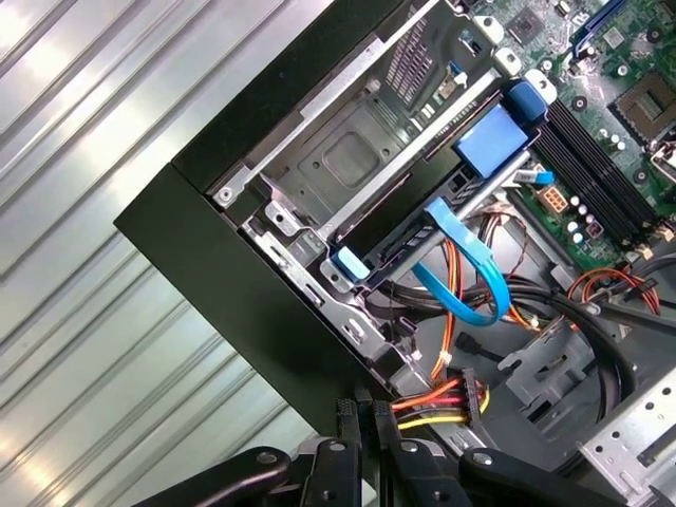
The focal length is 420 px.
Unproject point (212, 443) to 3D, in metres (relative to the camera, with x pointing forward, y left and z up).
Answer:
(0.357, 0.108, -0.158)

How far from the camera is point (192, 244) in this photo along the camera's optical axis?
0.171 metres

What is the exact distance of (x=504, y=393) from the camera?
0.325 meters

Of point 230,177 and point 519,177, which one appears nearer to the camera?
point 230,177

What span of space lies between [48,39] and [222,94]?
5.65 inches

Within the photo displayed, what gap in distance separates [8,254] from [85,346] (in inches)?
3.89

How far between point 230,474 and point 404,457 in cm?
4.0

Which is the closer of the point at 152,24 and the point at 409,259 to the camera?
the point at 409,259

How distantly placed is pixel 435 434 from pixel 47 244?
0.339 m

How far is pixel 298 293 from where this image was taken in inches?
6.94

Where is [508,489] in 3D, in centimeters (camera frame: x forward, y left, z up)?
(9.1, -3.7, -5.1)

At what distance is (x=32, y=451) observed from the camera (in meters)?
0.357

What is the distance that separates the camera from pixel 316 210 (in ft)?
1.103

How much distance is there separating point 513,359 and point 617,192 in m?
0.154

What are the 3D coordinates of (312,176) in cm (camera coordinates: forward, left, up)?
(33.4, 2.1, 6.6)

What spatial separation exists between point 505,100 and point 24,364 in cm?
41.1

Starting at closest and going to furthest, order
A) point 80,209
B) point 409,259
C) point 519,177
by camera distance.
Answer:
point 409,259 → point 519,177 → point 80,209

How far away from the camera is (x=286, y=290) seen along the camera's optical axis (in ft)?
0.564

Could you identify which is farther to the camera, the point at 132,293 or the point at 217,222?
the point at 132,293

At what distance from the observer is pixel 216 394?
1.162 ft

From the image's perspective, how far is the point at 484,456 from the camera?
10.1 cm

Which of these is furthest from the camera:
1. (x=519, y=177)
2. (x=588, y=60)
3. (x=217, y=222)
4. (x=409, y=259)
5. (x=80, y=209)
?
(x=80, y=209)

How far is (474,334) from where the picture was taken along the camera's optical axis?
348 mm
